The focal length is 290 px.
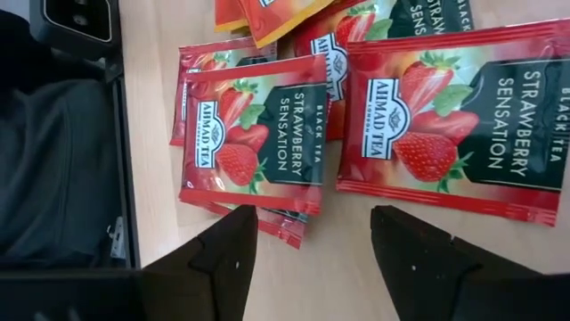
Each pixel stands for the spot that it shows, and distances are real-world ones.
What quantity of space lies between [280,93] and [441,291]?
8.9 cm

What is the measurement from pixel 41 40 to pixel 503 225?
287 mm

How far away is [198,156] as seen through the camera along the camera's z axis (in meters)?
0.144

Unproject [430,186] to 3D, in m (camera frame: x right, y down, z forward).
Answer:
(0.054, 0.009, 0.109)

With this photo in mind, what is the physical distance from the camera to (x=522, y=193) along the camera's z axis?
0.309 ft

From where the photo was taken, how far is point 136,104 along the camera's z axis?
21.8 cm

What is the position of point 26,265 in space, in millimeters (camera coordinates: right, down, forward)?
(-435, 172, 480)

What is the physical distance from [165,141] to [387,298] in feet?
0.534

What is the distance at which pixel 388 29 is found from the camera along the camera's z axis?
0.121 meters

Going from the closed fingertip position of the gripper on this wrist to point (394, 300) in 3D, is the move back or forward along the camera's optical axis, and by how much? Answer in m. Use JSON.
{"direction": "back", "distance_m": 0.021}

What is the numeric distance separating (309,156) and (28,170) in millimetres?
539

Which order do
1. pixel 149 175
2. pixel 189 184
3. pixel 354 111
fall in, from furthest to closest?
pixel 149 175 > pixel 189 184 > pixel 354 111

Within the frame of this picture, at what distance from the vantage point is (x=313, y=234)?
13.5 centimetres

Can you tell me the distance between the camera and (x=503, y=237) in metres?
0.099

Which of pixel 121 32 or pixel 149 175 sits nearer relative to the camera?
pixel 149 175

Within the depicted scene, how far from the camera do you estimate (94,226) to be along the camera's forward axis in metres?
0.508

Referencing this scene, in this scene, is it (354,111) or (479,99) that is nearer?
(479,99)

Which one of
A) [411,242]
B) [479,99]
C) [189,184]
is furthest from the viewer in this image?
[189,184]

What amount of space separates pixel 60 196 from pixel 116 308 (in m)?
0.569

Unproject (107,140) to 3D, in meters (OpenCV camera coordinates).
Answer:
(-0.326, -0.040, 0.524)

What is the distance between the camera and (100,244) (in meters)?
0.524

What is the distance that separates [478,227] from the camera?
0.102 metres

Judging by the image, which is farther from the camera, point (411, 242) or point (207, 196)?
point (207, 196)

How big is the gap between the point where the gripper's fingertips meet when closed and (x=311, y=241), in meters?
0.032

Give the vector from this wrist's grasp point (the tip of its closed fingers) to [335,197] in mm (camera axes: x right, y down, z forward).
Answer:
(12, -3, 22)

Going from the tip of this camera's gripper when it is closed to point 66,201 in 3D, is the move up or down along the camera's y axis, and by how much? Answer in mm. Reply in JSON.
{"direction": "down", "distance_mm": 48}
